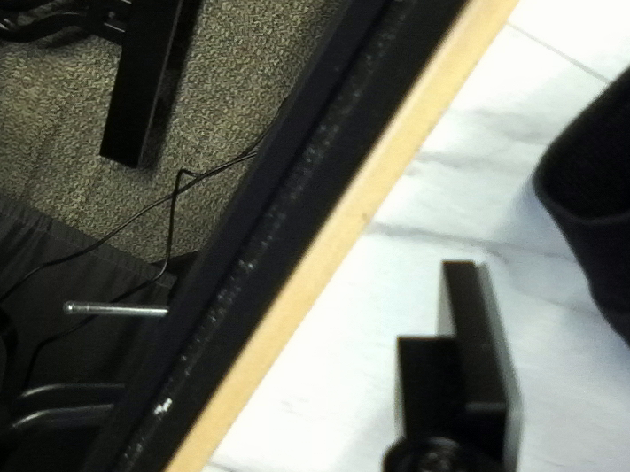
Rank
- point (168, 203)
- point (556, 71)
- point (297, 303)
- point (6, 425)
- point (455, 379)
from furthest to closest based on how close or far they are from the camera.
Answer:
point (168, 203) → point (6, 425) → point (297, 303) → point (556, 71) → point (455, 379)

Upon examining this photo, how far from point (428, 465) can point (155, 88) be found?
40.39 inches

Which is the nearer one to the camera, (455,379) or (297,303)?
(455,379)

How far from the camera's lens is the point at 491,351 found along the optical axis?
11.6cm

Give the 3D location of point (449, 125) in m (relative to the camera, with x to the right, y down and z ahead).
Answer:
(0.029, -0.023, 0.200)

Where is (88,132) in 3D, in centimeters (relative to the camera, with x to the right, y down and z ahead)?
(-27.8, -12.6, 117.7)

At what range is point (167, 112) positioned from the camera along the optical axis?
3.778 feet

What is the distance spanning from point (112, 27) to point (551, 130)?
3.063 feet

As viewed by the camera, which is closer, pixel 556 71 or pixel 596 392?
pixel 556 71

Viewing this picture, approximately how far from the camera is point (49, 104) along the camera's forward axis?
3.821ft

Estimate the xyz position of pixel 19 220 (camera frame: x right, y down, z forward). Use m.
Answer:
(-0.376, -0.019, 1.219)

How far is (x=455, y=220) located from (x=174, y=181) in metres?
1.012

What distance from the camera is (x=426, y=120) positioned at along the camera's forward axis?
0.661 feet

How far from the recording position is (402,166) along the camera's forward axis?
20.8cm

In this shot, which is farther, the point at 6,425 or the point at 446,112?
the point at 6,425

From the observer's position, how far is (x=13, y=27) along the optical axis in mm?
1072

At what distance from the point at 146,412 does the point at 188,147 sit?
92.0 centimetres

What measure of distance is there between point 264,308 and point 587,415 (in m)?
0.089

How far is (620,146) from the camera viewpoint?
0.630ft

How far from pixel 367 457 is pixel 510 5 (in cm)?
13.4

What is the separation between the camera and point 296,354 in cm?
24.3

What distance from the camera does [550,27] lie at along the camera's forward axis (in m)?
0.185

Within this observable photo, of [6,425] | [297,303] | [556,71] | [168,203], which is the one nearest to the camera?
[556,71]
